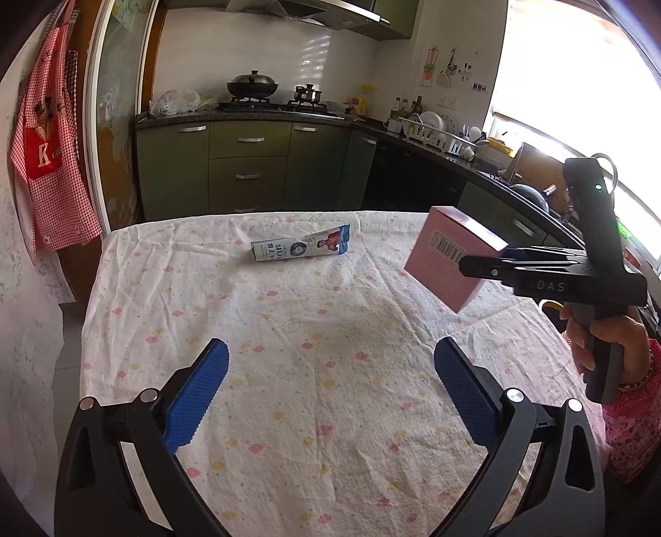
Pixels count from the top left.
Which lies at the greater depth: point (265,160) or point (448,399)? Point (265,160)
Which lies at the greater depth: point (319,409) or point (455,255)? Point (455,255)
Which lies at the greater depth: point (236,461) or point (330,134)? Point (330,134)
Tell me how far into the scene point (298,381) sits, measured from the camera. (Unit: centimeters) 18.3 cm
